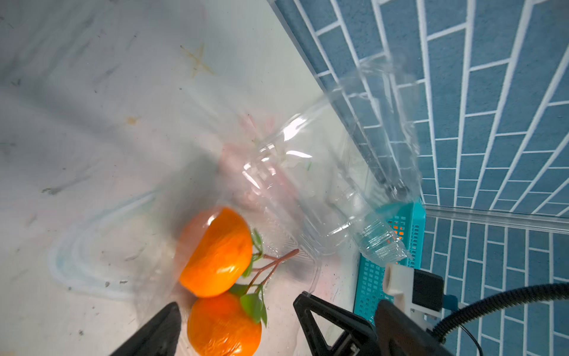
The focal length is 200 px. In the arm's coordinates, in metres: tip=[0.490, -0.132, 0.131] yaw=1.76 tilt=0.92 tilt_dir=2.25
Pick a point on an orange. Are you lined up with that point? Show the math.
Orange: pixel (224, 333)
Going straight down, the gripper lands at: (200, 258)
Error right in the image ≈ 0.012 m
Error up in the image ≈ -0.056 m
Image right, in the arm's axes = (cos(yaw), sin(yaw)) = (cos(1.76), sin(1.76)) = (-0.188, 0.982)
Image up, in the arm's axes = (-sin(yaw), cos(yaw)) = (-0.982, -0.188)
Move = error right × image right + error up × image up = 0.012 × (-0.188, 0.982) + (-0.056) × (-0.982, -0.188) = (0.053, 0.022) m
Target = tip + move = (0.490, -0.132) + (0.053, 0.022) = (0.543, -0.110) m
Length of the move = √(0.053² + 0.022²) = 0.057 m
Lined up (within 0.02 m)? 0.057 ≥ 0.02, so no
